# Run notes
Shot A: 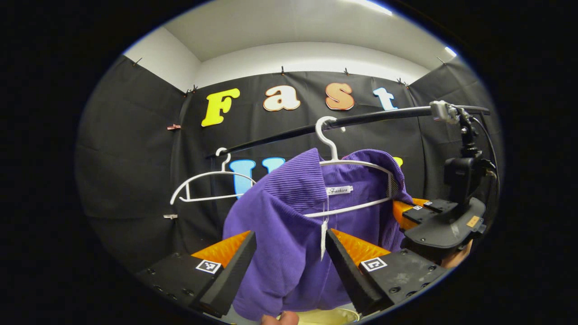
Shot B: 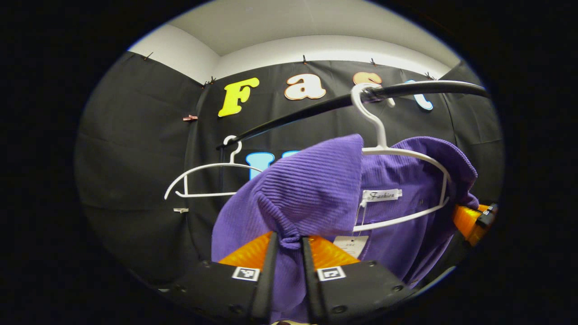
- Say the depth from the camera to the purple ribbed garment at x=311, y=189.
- 113 millimetres
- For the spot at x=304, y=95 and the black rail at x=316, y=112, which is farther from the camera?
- the spot at x=304, y=95
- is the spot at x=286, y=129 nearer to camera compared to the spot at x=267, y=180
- no
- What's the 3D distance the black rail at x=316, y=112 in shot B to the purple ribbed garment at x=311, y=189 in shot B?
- 138 millimetres
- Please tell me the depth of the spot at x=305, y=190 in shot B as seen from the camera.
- 114 millimetres
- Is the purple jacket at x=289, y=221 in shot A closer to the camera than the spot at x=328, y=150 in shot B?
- no
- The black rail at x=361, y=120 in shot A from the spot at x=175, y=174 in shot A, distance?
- 1100 millimetres
